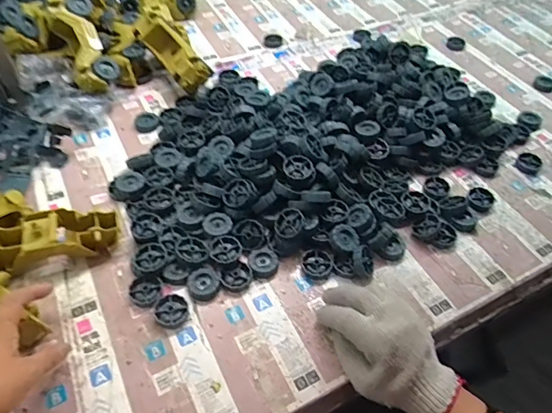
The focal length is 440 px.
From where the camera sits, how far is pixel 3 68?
0.67 m

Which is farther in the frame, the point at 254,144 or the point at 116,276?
the point at 254,144

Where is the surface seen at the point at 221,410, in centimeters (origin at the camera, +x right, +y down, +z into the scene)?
(-5.6, 21.1, 45.9)

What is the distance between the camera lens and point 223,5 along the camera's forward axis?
98.1cm

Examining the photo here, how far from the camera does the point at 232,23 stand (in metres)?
0.94

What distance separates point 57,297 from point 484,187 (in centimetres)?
60.7

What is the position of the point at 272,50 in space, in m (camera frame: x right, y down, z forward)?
(-0.007, -0.315, 0.888)

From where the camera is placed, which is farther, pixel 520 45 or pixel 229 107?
pixel 520 45

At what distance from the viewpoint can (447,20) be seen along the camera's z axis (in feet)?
3.01

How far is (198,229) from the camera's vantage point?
0.58 meters

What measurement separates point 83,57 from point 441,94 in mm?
582

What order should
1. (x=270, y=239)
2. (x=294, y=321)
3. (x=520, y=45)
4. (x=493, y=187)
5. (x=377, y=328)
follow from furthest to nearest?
1. (x=520, y=45)
2. (x=493, y=187)
3. (x=270, y=239)
4. (x=294, y=321)
5. (x=377, y=328)

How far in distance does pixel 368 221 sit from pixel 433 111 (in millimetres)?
228

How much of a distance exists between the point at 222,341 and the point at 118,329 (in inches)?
4.68

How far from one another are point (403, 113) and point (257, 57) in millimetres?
327

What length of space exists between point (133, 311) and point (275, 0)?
0.78m

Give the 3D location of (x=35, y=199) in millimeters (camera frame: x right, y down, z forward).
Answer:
(-332, -10, 626)

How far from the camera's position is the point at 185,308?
0.52 meters

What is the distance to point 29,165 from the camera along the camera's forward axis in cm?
64.9

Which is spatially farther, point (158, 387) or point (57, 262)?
point (57, 262)

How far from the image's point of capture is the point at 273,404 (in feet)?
1.52

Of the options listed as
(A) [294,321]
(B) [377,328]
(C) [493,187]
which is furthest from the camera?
(C) [493,187]

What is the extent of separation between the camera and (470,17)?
921mm
